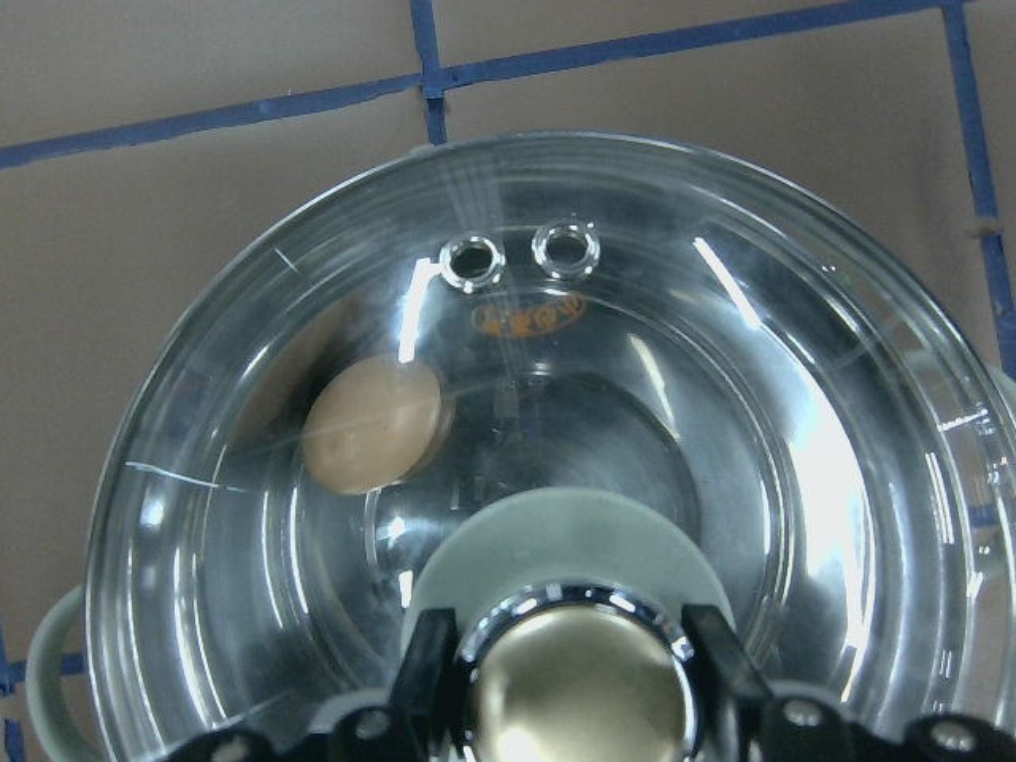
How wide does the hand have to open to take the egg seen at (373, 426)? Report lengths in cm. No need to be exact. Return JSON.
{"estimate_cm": 6}
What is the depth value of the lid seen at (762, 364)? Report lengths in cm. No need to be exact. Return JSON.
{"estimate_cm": 24}
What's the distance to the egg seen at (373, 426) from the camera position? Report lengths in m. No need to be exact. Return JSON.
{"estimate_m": 0.26}
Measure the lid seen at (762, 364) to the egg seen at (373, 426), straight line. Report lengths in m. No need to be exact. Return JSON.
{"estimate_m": 0.13}
